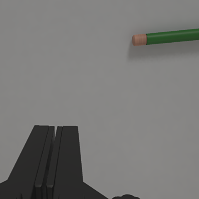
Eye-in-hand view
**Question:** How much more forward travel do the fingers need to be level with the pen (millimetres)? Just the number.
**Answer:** 106

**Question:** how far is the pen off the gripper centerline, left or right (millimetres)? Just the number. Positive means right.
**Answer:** 100

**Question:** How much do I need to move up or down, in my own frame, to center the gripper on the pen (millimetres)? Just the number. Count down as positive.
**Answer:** -36

